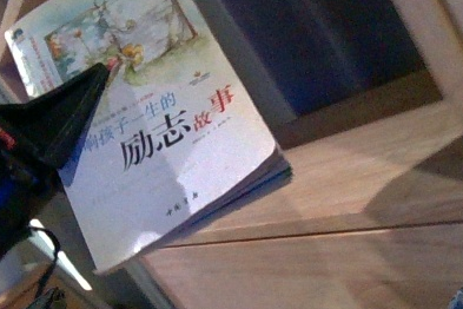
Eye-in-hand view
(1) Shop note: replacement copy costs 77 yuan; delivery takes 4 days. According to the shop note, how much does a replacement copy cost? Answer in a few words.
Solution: 77 yuan
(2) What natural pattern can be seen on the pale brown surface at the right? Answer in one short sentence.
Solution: It has a wood grain pattern.
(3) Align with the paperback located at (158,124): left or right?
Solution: My answer: left.
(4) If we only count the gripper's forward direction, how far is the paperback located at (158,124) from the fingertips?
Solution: 20.0 centimeters along the approach axis.
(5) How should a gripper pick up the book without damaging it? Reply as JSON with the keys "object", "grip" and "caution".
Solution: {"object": "book", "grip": "pinch firmly across its thickness, holding both covers together", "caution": "avoid bending the covers or creasing the pages"}
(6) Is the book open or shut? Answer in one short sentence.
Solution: The book is shut.
